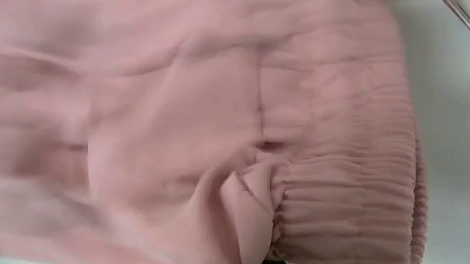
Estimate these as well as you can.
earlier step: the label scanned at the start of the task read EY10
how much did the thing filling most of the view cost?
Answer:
i can't tell its price from a photo.
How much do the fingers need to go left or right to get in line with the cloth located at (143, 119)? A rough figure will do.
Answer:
Laterally, the cloth located at (143, 119) lies away from the gripper tips by 5 centimetres left.
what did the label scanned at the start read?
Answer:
the label read EY10.
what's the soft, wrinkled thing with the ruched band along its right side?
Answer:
it's a piece of fabric with a gathered elastic band, probably a garment.
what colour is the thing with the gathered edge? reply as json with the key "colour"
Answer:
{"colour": "pink"}
